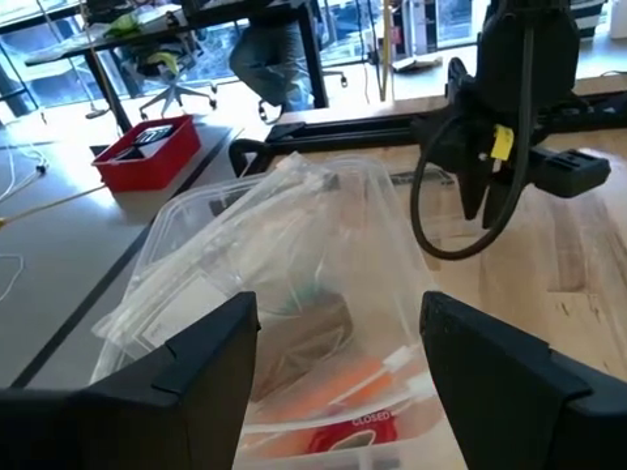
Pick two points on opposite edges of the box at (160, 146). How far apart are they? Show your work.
True size ≈ 69.1 cm
Opposite edges: (110, 188), (192, 122)
Apparent size = √((192 - 110)² + (188 - 122)²) = 105 px
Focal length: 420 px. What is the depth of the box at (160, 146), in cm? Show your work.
Distance = focal length · true size / apparent size = 420 · 69.1 / 105 = 276.4 cm
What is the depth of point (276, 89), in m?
2.62
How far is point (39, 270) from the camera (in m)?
2.13
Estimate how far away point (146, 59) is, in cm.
323.2
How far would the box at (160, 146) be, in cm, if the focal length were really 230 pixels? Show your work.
Distance = focal length · true size / apparent size = 230 · 69.1 / 105 = 151.4 cm
